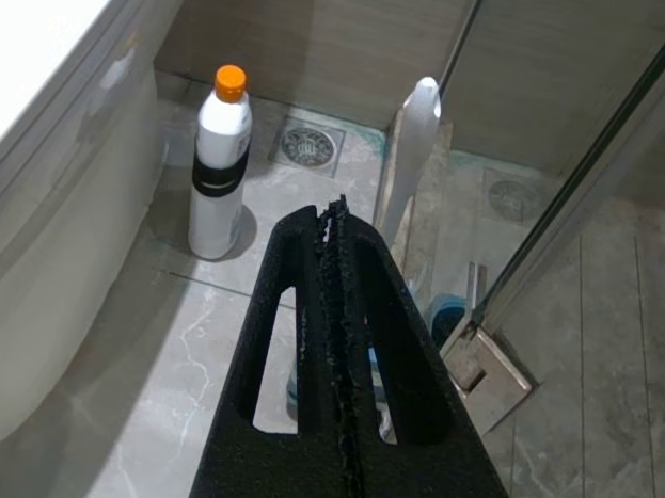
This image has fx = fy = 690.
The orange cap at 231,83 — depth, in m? About 0.701m from the camera.
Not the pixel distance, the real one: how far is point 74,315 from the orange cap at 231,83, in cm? My estimate is 30.4cm.
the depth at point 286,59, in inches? It's 40.2in away.
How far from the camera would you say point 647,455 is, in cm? Roughly 83.4cm.
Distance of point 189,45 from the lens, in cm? Depth: 103.2cm.
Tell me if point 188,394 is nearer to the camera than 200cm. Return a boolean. true
